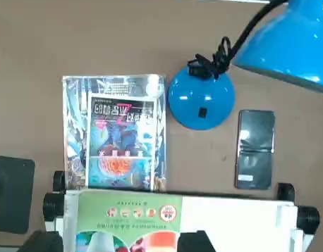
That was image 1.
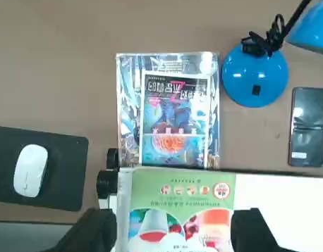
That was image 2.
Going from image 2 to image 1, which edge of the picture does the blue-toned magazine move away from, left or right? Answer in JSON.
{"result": "right"}

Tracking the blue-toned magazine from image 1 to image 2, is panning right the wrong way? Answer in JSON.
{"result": "no"}

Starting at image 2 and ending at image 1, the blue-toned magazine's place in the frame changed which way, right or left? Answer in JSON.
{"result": "left"}

